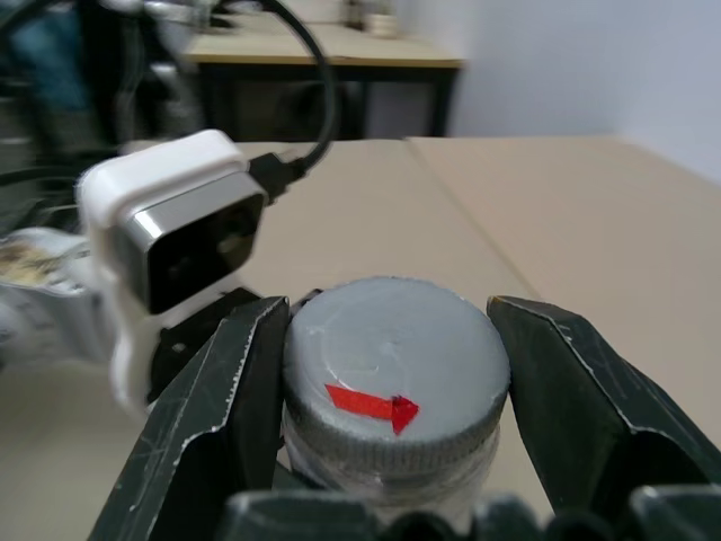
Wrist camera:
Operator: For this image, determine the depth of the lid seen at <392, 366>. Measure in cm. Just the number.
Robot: 8.3
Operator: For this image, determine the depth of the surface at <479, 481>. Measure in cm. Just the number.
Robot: 8.8
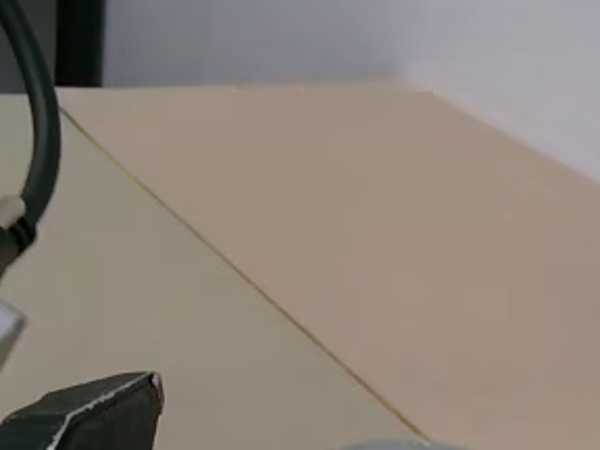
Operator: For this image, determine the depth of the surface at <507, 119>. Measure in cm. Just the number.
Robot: 80.8
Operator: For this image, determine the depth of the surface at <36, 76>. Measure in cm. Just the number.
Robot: 16.6
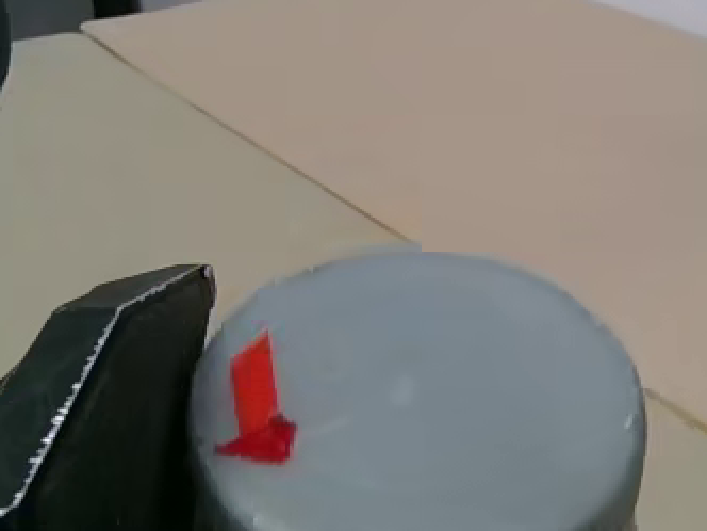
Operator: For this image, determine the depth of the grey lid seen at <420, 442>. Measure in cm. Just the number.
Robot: 7.3
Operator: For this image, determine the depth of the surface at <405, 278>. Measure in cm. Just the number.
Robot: 9.2
